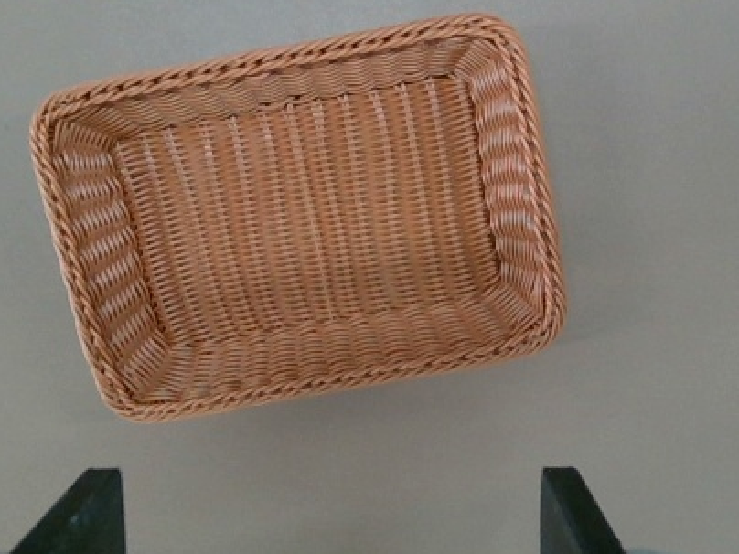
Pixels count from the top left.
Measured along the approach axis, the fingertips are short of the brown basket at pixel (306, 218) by 0.382 m.
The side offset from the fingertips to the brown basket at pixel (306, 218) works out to 0.046 m left.
